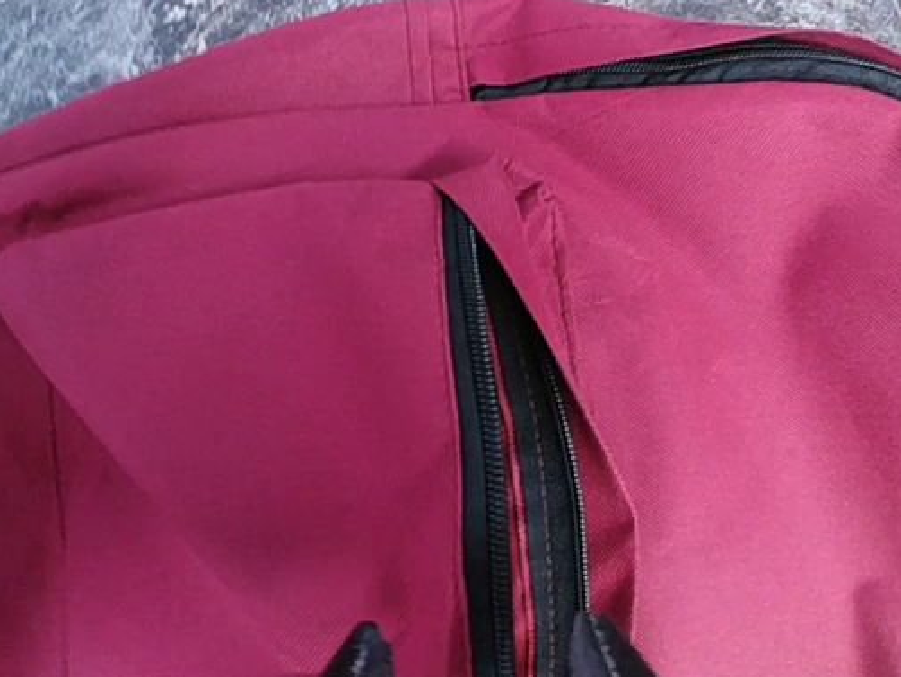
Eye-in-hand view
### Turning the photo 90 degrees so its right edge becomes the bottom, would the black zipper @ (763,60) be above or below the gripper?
below

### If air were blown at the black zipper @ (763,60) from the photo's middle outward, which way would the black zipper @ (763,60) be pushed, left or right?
right

